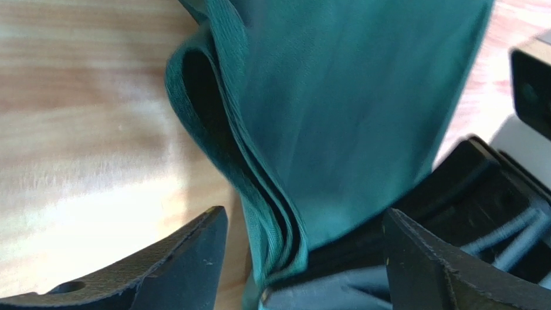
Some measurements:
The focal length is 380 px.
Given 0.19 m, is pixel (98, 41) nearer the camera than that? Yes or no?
yes
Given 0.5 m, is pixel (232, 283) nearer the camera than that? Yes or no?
yes
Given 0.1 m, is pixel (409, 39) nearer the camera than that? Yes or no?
no
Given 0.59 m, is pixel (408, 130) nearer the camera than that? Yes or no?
yes
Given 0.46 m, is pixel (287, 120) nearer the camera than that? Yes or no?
yes
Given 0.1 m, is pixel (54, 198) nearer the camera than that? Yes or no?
no
